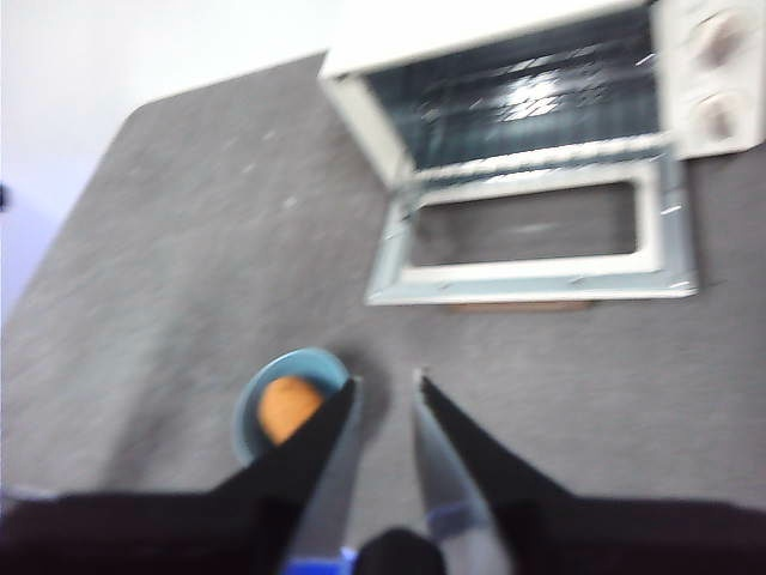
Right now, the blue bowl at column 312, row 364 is 16 inches from the gripper tips.
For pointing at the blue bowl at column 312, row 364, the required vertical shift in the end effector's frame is down.
